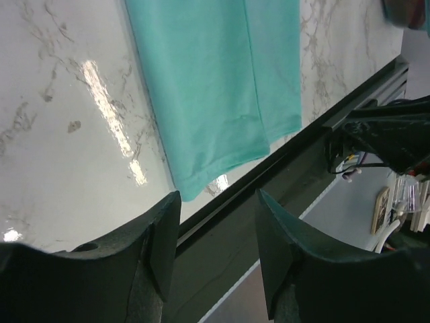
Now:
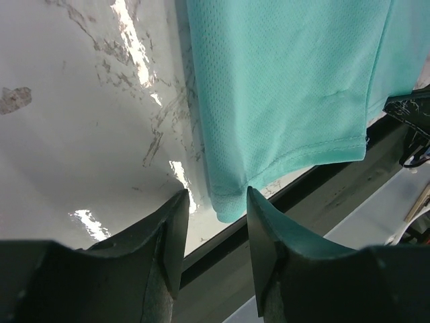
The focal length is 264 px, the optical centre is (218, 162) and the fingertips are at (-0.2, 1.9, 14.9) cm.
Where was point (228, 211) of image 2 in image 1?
[185, 191]
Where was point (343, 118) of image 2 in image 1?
[250, 131]
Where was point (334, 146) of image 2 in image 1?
[250, 149]
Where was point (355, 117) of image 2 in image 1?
[257, 130]
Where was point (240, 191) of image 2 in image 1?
[193, 179]
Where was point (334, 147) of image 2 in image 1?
[250, 150]
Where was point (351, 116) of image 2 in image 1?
[255, 129]
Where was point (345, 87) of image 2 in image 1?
[245, 113]
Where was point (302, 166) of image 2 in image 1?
[233, 165]
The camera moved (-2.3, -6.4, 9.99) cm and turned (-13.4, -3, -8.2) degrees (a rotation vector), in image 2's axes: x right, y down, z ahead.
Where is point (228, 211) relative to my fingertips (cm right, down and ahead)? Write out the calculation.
In image 1: (185, 191)
Lens distortion: small
With the camera's turn undone = (185, 191) rotated by (13.4, 3, 8.2) degrees = (200, 125)
Parallax in y = 125 - 211 = -86 px
Pixels from centre = 125 - 162 = -37 px
Depth = (focal length × move down - pixels from centre × move ahead) / parallax = (264 × (-6.4) - (-37) × 9.99) / (-86) = (-1689.6 - (-369.63)) / (-86) = -1319.97 / (-86) = 15.3 cm
Right of the camera = (x - centre x) × depth / focal length = (228 - 218) × 15.3 / 264 = 0.6 cm
Down from the camera = (y - centre y) × depth / focal length = (211 - 162) × 15.3 / 264 = 2.8 cm
From the fingertips = (right, down, depth) - fingertips = (0.6, 2.8, 15.3) - (-0.2, 1.9, 14.9) = (0.8, 0.9, 0.4) cm
Between the fingers? yes
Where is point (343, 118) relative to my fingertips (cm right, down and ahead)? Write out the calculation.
In image 1: (250, 131)
Lens distortion: small
With the camera's turn undone = (250, 131) rotated by (13.4, 3, 8.2) degrees = (275, 71)
Parallax in x = 275 - 343 = -68 px
Pixels from centre = 275 - 218 = 57 px
Depth = (focal length × move right - pixels from centre × move ahead) / parallax = (264 × (-2.3) - 57 × 9.99) / (-68) = (-607.2 - 569.43) / (-68) = -1176.63 / (-68) = 17.3 cm
Right of the camera = (x - centre x) × depth / focal length = (343 - 218) × 17.3 / 264 = 8.2 cm
Down from the camera = (y - centre y) × depth / focal length = (118 - 162) × 17.3 / 264 = -2.9 cm
From the fingertips = (right, down, depth) - fingertips = (8.2, -2.9, 17.3) - (-0.2, 1.9, 14.9) = (8.4, -4.8, 2.4) cm
Between the fingers? no
